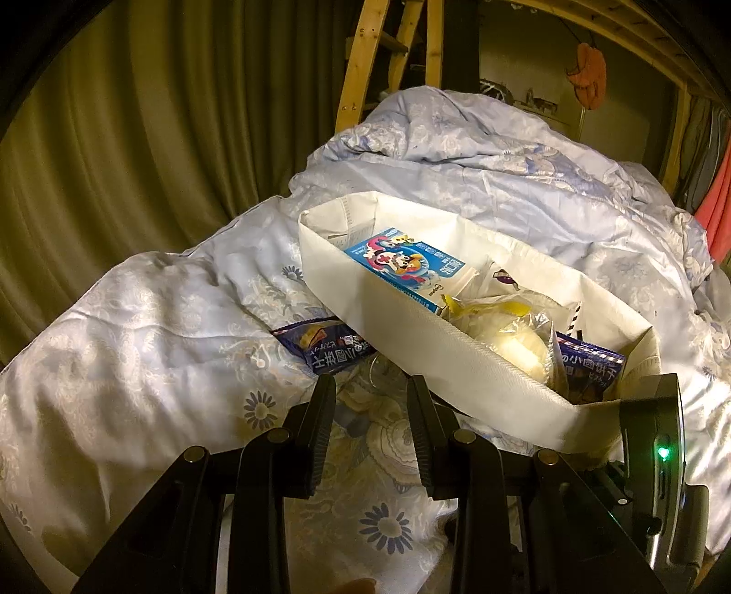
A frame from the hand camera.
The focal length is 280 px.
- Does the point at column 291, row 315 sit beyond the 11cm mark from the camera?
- yes
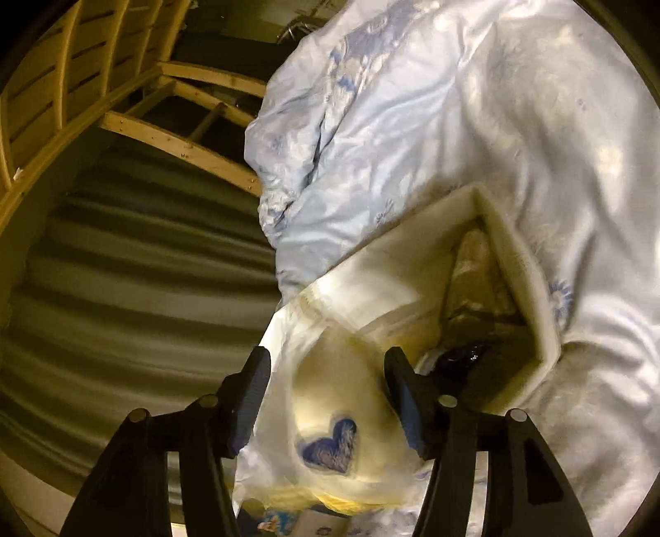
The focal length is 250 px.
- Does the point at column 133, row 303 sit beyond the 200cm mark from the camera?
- no
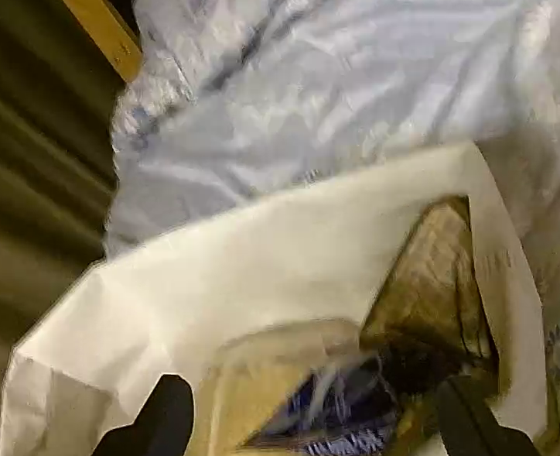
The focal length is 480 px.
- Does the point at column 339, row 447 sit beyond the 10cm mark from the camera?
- yes
